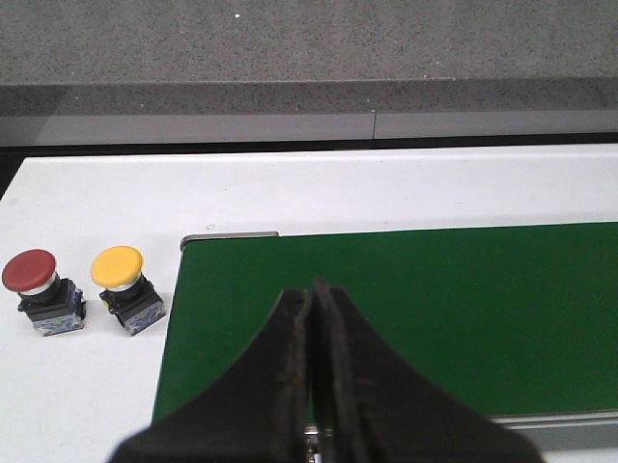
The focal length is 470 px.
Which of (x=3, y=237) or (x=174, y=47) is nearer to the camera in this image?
(x=3, y=237)

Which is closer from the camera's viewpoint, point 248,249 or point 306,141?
point 248,249

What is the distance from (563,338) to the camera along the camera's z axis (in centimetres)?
32.0

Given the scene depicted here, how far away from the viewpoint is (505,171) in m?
0.54

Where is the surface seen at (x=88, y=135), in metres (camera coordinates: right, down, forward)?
(-0.256, -0.086, 0.551)

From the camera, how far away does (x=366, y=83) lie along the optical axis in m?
0.49

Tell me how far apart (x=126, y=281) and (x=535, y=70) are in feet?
1.47

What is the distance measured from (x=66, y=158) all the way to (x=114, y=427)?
33.5 centimetres

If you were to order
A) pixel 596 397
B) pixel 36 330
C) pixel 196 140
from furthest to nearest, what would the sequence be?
pixel 196 140
pixel 36 330
pixel 596 397

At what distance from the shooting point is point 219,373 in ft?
0.98

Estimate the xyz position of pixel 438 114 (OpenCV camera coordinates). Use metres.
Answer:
(0.145, -0.108, 0.536)

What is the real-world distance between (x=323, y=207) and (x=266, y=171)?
0.09 metres

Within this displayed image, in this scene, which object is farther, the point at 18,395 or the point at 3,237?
the point at 3,237

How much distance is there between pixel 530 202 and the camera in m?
0.50

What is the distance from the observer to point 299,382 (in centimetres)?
7.4

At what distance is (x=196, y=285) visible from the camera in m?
0.35

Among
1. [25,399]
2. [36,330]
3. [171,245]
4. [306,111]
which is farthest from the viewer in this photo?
[306,111]

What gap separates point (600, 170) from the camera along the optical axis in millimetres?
534

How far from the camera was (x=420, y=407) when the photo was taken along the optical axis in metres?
0.06

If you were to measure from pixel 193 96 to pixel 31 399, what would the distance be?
314 millimetres

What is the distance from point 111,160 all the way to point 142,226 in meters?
0.12

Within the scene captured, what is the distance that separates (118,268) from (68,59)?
29.4 centimetres

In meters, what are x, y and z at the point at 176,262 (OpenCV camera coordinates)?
(-0.128, 0.051, 0.454)
